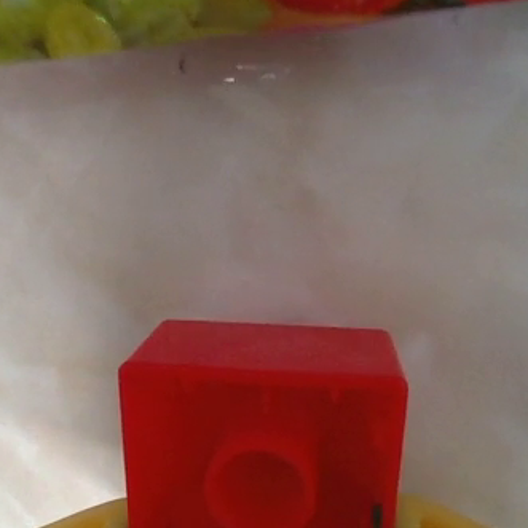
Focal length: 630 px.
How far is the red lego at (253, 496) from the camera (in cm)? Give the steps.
Real size: about 3.0 cm
Edge pixels: (128, 496), (396, 496)
Size in the image = 396 - 128 = 268 px
Depth = focal length * real size / size in the image = 630 * 3.0 / 268 = 7.1 cm
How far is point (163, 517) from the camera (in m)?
0.073
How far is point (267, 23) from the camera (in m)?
0.070
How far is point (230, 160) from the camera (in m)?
0.094
